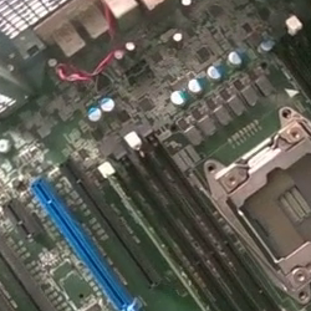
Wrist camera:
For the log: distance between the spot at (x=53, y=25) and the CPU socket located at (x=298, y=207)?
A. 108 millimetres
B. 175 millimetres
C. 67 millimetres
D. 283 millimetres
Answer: B. 175 millimetres
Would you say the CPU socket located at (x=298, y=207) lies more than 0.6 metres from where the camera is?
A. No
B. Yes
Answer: A. No
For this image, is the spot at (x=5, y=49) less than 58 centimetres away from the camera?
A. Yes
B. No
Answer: A. Yes
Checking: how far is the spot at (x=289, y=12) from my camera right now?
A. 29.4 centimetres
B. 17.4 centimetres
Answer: A. 29.4 centimetres
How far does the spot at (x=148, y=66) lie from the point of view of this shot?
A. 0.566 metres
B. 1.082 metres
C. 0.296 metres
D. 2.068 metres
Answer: C. 0.296 metres
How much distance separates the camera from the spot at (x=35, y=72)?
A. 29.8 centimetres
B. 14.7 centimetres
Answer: A. 29.8 centimetres
